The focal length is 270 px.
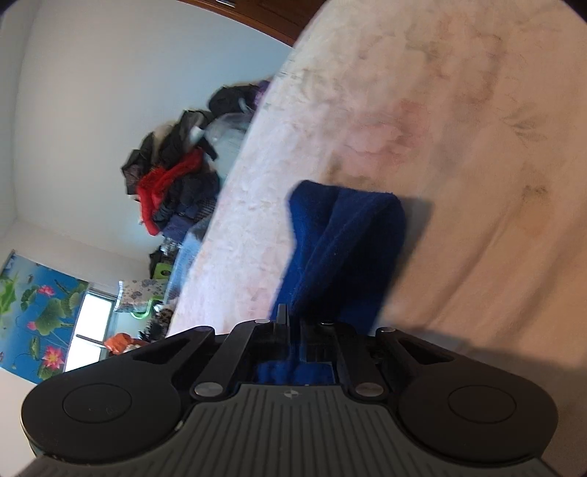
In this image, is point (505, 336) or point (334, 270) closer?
point (505, 336)

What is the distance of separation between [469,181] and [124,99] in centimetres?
237.9

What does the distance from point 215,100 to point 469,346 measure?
6.781 feet

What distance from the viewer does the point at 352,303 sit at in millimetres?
105

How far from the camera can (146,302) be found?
213.6 cm

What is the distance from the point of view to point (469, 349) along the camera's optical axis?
0.069 m

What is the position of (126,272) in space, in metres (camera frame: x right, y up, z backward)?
(-1.846, -0.315, -2.678)

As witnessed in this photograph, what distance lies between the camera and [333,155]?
0.574 ft

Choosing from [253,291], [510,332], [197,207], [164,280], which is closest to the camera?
[510,332]

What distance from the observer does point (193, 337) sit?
83mm

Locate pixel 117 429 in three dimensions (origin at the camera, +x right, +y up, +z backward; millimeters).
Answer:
(-34, -36, -36)

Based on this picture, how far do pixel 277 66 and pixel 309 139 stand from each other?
199.5 cm

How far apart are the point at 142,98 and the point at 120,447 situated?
2.329 meters

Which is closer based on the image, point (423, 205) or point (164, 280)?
point (423, 205)

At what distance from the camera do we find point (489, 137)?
0.250 ft

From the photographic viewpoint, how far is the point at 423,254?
9.7 cm

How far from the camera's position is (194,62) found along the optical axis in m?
1.609
